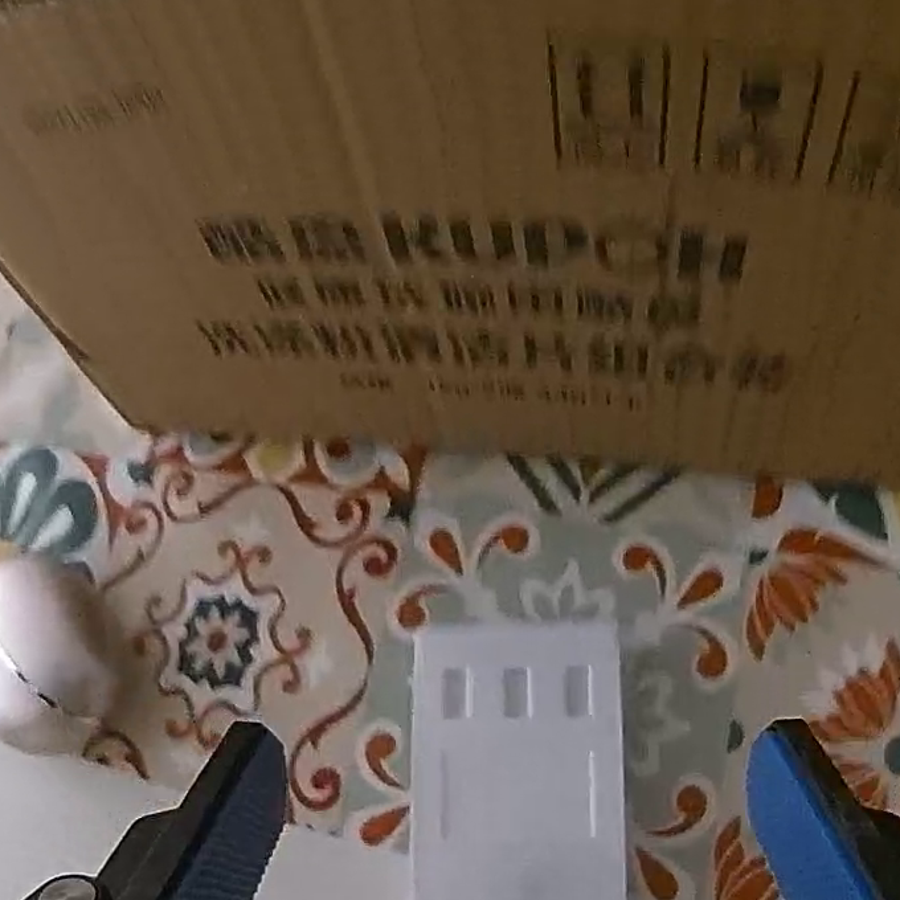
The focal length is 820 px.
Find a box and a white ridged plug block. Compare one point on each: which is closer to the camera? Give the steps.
Box: at (637, 99), depth ≈ 10.5 cm
White ridged plug block: at (519, 774), depth ≈ 17.4 cm
Comparison: 10.5 < 17.4
Closer to the camera: box
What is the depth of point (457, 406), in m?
0.197
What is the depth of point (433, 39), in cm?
10.0
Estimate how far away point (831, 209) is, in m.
0.118
